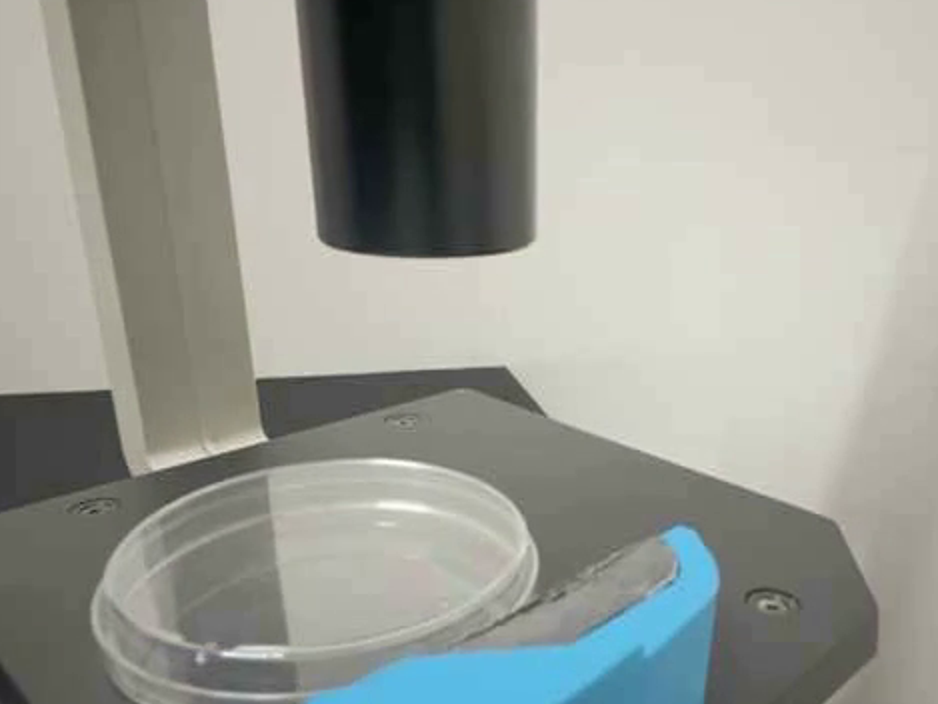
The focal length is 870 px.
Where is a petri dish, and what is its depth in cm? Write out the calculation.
Location: (281, 581)
Edges: (108, 672), (490, 488)
Span in the image = √((490 − 108)² + (672 − 488)²) = 424 px
True span ≈ 8.7 cm
Distance = focal length × true span / span in the image = 870 × 8.7 / 424 = 17.9 cm
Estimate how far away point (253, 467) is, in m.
0.247
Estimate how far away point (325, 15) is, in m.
0.161
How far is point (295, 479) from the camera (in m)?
0.222
